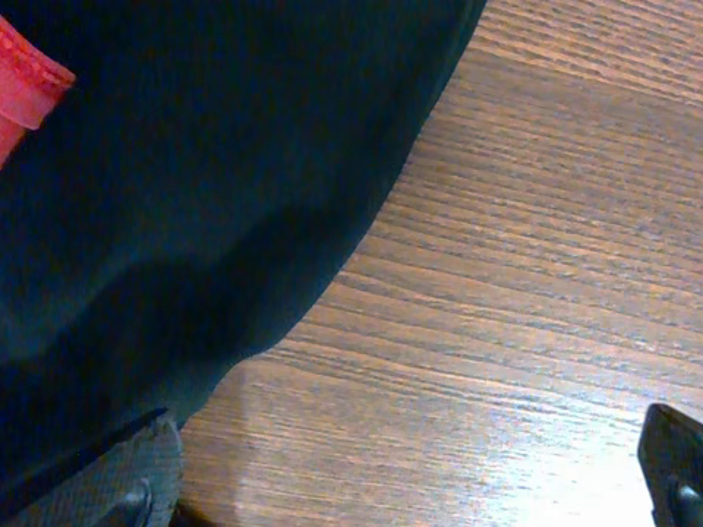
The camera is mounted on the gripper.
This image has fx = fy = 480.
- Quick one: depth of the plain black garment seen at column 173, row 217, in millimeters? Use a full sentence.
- The estimated depth of the plain black garment seen at column 173, row 217 from the camera is 126 mm.
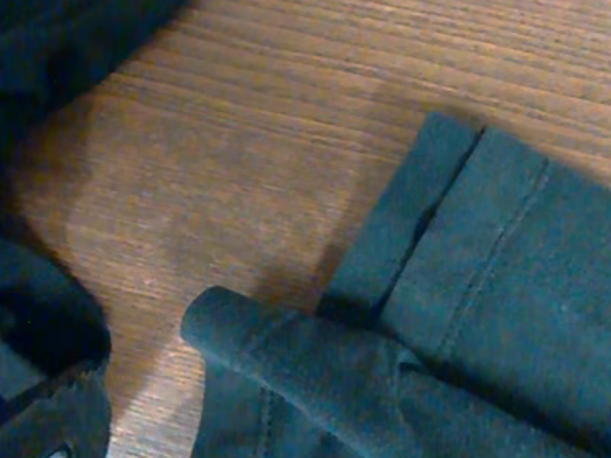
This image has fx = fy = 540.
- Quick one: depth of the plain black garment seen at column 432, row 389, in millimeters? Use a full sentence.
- The estimated depth of the plain black garment seen at column 432, row 389 from the camera is 155 mm.
